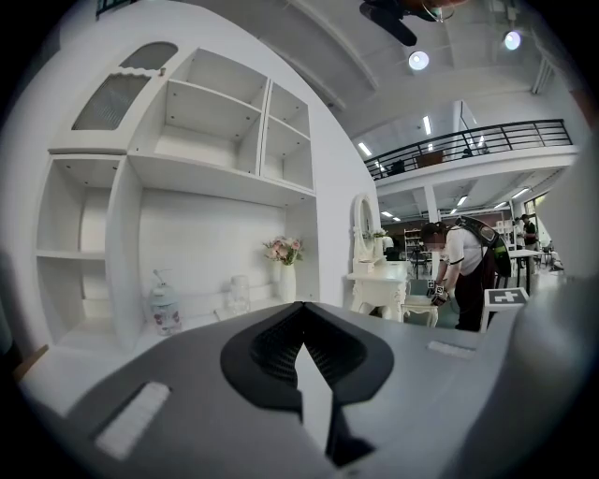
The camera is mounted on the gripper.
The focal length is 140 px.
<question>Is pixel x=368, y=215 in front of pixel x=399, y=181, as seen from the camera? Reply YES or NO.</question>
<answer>YES</answer>
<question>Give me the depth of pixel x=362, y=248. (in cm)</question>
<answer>131cm</answer>
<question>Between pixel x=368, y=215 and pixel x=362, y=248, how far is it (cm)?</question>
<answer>53cm</answer>
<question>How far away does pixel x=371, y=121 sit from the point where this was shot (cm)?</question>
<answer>351cm</answer>
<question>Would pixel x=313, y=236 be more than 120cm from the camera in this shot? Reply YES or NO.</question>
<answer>NO</answer>
